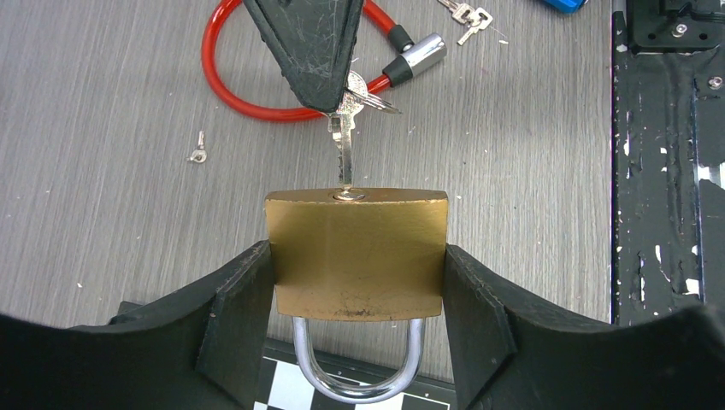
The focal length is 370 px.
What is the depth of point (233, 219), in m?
0.36
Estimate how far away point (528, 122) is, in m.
0.34
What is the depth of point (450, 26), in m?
0.36
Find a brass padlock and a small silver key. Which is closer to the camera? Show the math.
Brass padlock: pixel (358, 248), depth ≈ 13.3 cm
Small silver key: pixel (481, 17), depth ≈ 35.9 cm
Depths: 13.3 < 35.9
Closer to the camera: brass padlock
